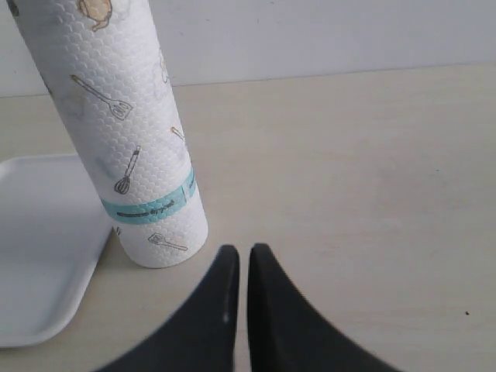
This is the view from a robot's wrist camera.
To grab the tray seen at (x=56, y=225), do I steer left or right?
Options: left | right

left

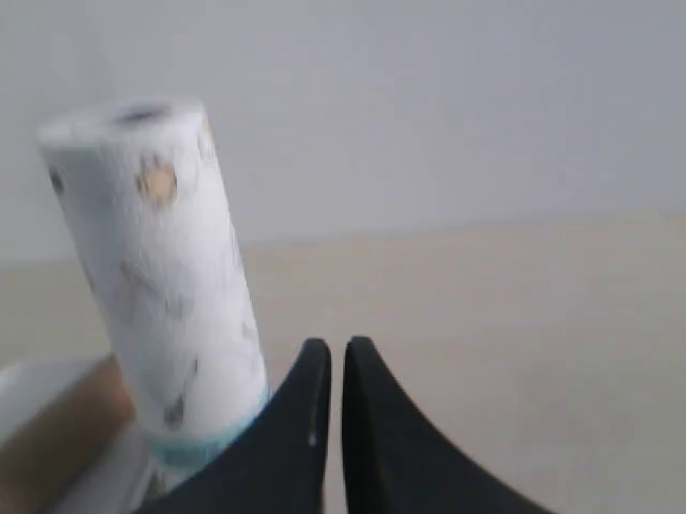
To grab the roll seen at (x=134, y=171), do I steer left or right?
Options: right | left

left

